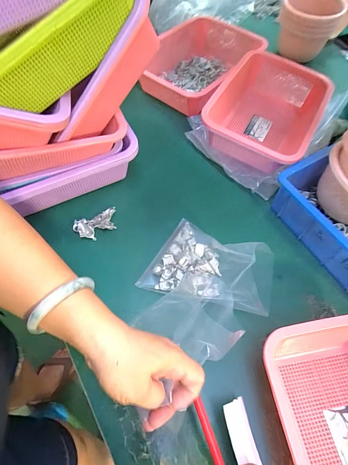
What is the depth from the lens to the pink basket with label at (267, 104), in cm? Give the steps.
Edges: (288, 59), (239, 161)
Real span parallel to the image plane ≈ 23.8 cm
Apparent span = sqrt((288 - 239)^2 + (161 - 59)^2) = 113 px
Focal length ≈ 270 px
Distance from the camera = focal length * real span / apparent span = 270 * 23.8 / 113 = 56.9 cm
